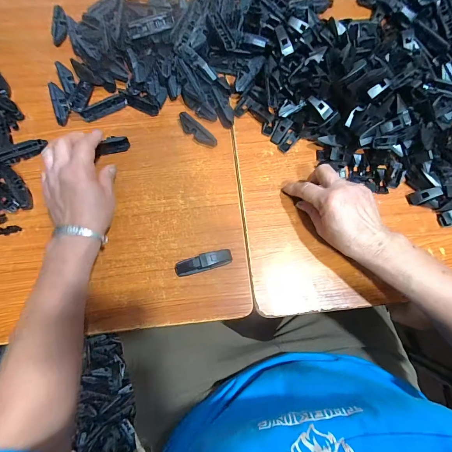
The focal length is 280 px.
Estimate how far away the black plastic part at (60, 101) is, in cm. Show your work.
Edge pixels: (52, 82), (62, 126)
Real size ≈ 7.3 cm
Size in the image = √((62 − 52)² + (126 − 82)²) = 45 px
Distance = focal length × real size / size in the image = 280 × 7.3 / 45 = 45.4 cm
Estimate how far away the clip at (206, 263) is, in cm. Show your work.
Edge pixels: (174, 270), (231, 254)
Real size ≈ 7.9 cm
Size in the image = √((231 − 174)² + (270 − 254)²) = 59 px
Distance = focal length × real size / size in the image = 280 × 7.9 / 59 = 37.5 cm
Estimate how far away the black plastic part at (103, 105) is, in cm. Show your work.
Edge pixels: (81, 117), (126, 98)
Real size ≈ 7.7 cm
Size in the image = √((126 − 81)² + (117 − 98)²) = 49 px
Distance = focal length × real size / size in the image = 280 × 7.7 / 49 = 44.0 cm
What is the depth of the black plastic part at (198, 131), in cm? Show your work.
Edge pixels: (178, 115), (216, 146)
Real size ≈ 7.4 cm
Size in the image = √((216 − 178)² + (146 − 115)²) = 49 px
Distance = focal length × real size / size in the image = 280 × 7.4 / 49 = 42.3 cm
